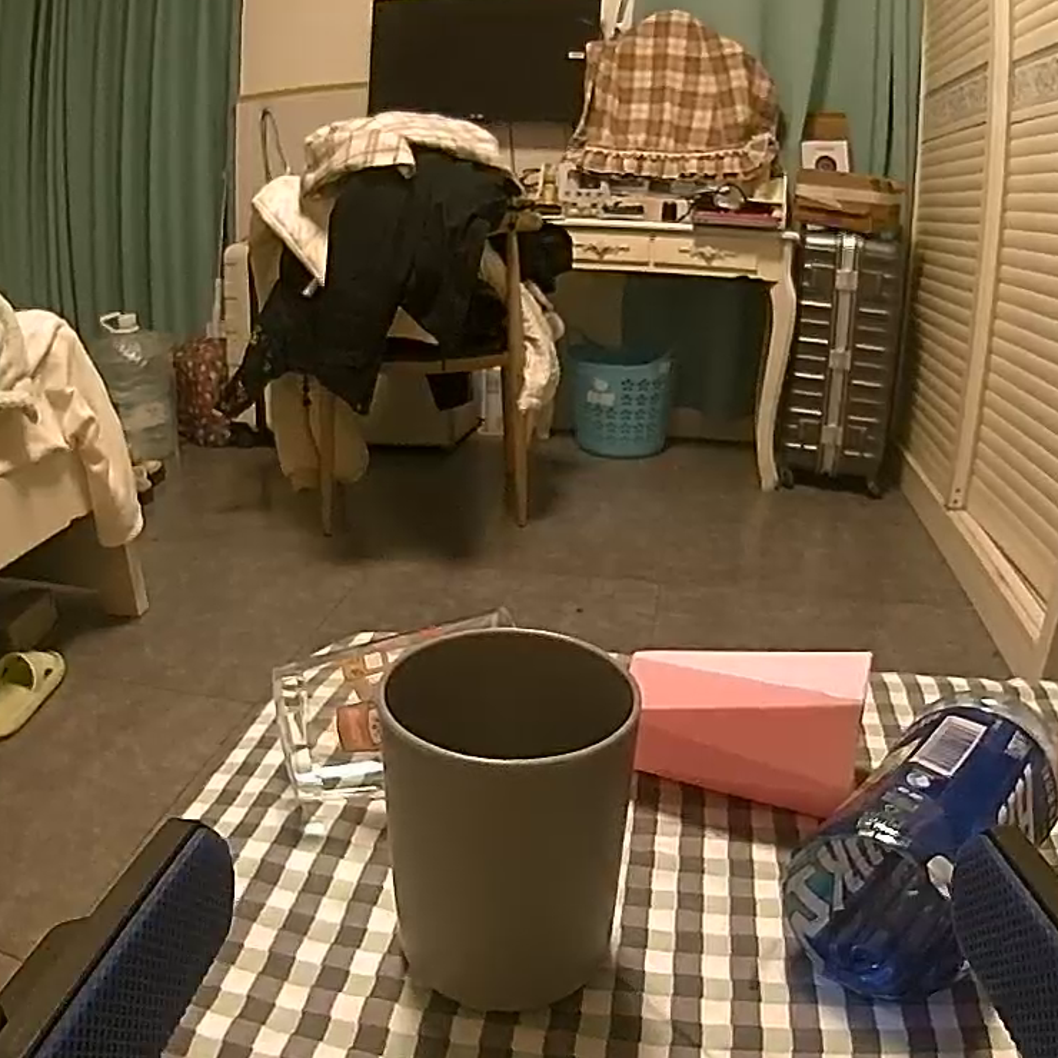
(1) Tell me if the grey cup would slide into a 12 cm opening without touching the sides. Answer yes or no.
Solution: yes
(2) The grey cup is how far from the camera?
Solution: 26.7 cm
